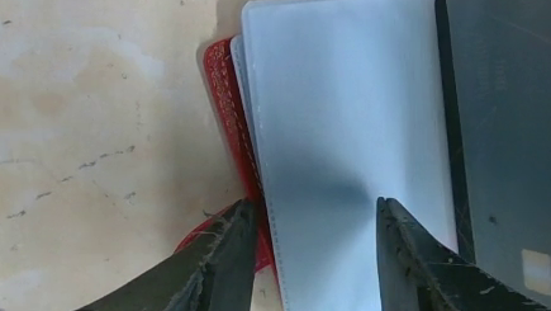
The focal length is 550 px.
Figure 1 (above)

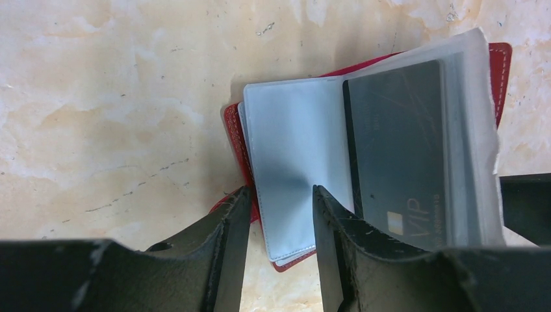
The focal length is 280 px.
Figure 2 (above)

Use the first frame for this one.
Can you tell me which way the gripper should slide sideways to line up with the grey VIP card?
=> right
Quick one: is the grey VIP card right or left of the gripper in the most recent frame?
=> right
